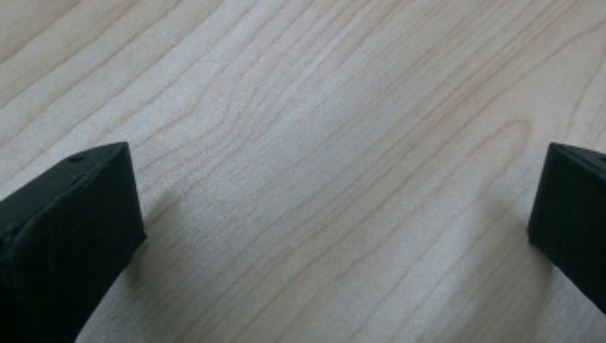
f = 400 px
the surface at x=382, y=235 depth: 3.8 inches
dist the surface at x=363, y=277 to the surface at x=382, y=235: 0.4 inches
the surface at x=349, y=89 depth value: 4.3 inches
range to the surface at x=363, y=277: 3.6 inches
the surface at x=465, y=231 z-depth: 3.8 inches
